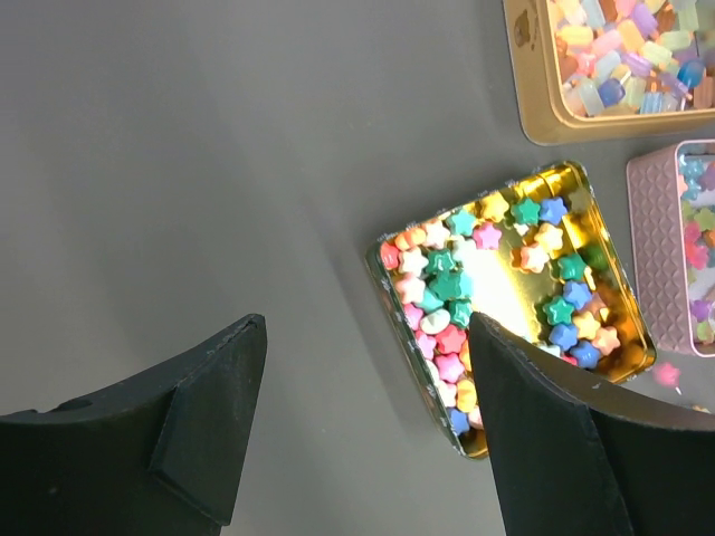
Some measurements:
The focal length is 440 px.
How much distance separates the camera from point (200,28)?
333 millimetres
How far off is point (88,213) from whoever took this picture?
315 millimetres
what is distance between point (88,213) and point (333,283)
186 millimetres
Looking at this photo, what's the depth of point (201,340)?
324 millimetres
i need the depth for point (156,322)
320 millimetres
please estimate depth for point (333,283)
341 millimetres
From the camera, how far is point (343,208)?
344 millimetres
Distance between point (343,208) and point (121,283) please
174 millimetres
